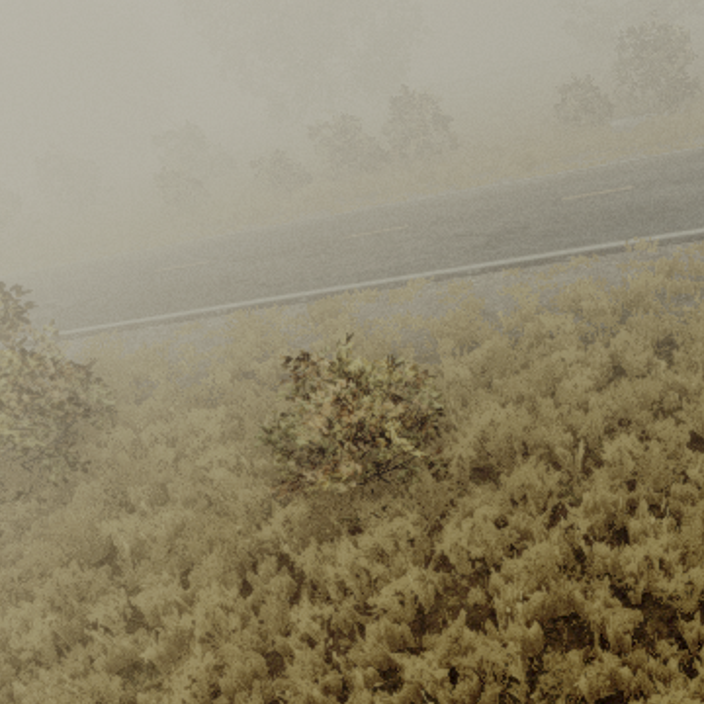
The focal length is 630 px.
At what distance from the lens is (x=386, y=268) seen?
46.7ft

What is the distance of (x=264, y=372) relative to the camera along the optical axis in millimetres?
10878

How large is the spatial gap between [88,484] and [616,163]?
52.8ft

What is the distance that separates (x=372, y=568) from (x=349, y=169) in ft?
79.2

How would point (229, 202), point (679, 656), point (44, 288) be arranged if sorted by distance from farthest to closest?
point (229, 202), point (44, 288), point (679, 656)

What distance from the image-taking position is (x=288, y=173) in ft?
86.5

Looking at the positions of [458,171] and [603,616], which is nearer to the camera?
[603,616]

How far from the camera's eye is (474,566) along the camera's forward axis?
6.25m

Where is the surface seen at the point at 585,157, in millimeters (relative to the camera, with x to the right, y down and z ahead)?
(7797, -6462, 19868)

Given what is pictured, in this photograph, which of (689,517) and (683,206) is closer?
(689,517)

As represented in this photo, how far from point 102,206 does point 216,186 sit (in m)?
6.58

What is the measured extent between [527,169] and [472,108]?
1851cm

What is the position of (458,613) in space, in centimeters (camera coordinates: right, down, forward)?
(102, 245, 581)

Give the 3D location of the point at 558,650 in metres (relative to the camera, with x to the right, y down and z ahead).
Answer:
(1.77, 2.54, 5.15)

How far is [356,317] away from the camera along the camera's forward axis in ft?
40.9

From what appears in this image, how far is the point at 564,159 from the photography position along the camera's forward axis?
20745mm

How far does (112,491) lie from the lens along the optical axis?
9.34 meters

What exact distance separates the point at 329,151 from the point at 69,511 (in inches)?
783

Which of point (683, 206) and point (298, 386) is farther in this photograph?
point (683, 206)

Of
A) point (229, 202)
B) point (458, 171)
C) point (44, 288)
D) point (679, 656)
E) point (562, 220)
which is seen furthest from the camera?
point (229, 202)

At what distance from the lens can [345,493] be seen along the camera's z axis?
7.01 m

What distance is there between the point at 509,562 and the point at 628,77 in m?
24.7
